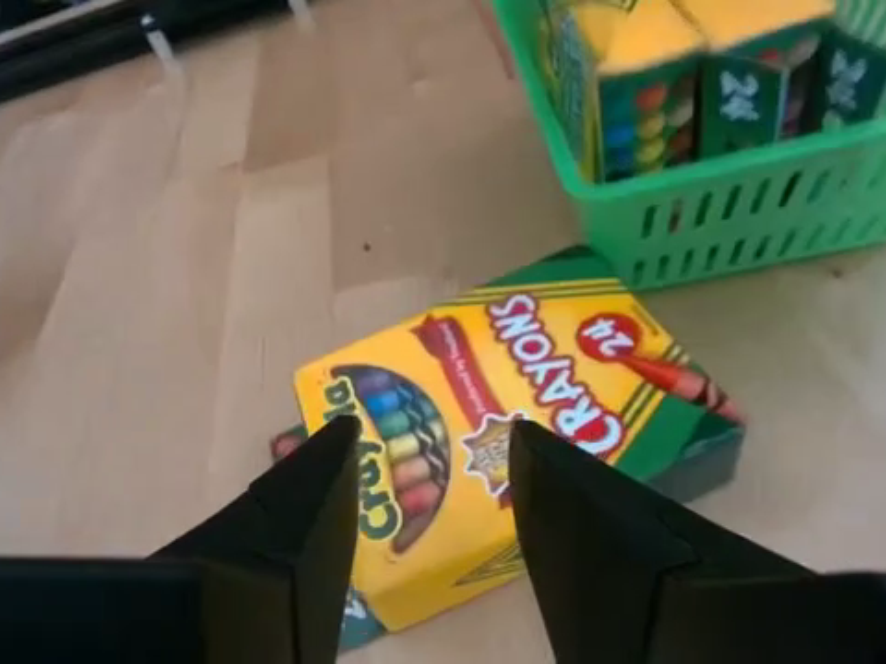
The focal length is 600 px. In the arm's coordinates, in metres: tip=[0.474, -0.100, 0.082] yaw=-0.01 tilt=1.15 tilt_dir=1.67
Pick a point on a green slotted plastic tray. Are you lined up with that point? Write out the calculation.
Green slotted plastic tray: pixel (737, 211)
Where the gripper would land if it went straight down: (459, 540)
Gap right in the picture: about 0.090 m
Gap up in the picture: about 0.080 m
Picture right, in the arm's axes = (cos(yaw), sin(yaw)) = (cos(-0.01), sin(-0.01)) = (1.000, -0.010)
Picture up, in the arm's axes = (-sin(yaw), cos(yaw)) = (0.010, 1.000)
Move = gap right * picture right + gap up * picture up = 0.090 * (1.000, -0.010) + 0.080 * (0.010, 1.000) = (0.091, 0.079) m
New position = tip + move = (0.474, -0.100) + (0.091, 0.079) = (0.565, -0.021) m
Length of the move = sqrt(0.091^2 + 0.079^2) = 0.121 m
Lined up (within 0.02 m)? 0.121 >= 0.02, so no
